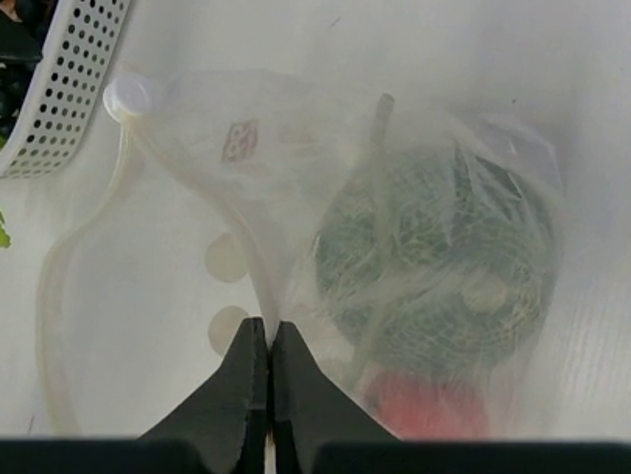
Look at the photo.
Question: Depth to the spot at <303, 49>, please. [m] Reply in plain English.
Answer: Approximately 0.430 m.

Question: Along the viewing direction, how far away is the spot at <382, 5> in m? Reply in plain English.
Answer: About 0.414 m from the camera.

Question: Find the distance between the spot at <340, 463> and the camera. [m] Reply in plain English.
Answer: 0.035 m from the camera.

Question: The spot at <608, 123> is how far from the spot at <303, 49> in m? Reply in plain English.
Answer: Roughly 0.201 m in a straight line.

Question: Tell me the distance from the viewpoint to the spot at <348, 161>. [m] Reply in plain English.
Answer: Around 0.410 m.

